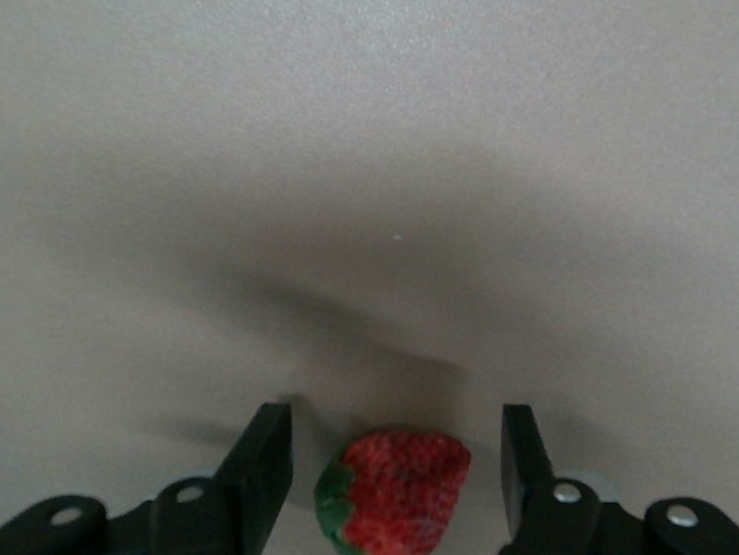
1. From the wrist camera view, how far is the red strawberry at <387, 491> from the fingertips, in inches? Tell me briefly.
The distance separating the red strawberry at <387, 491> from the fingertips is 0.7 inches.
